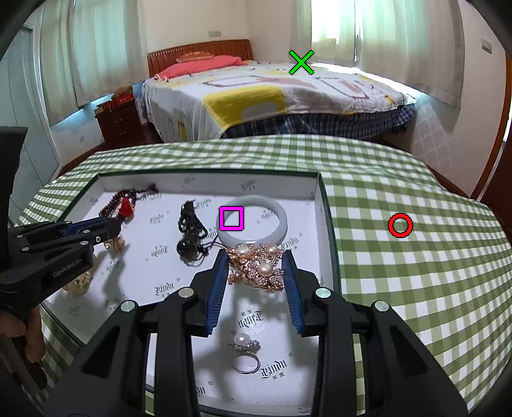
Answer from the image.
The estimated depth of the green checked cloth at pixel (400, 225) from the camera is 0.18 m.
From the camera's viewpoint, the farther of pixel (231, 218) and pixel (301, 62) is pixel (301, 62).
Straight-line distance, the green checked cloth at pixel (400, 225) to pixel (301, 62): 1.97 m.
